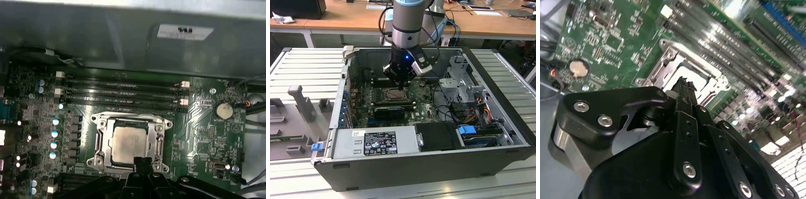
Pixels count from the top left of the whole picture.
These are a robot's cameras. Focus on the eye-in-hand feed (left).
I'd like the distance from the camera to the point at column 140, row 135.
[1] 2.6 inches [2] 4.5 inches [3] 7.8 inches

[3] 7.8 inches

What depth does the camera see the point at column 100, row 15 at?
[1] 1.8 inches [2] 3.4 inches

[2] 3.4 inches

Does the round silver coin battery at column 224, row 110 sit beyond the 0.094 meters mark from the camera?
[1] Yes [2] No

[1] Yes

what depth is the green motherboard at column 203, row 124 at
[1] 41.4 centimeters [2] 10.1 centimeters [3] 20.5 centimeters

[3] 20.5 centimeters

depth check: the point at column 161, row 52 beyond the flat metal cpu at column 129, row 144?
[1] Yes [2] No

[2] No

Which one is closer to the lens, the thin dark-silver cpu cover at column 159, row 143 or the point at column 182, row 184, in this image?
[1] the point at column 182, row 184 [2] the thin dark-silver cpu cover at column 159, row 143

[1] the point at column 182, row 184

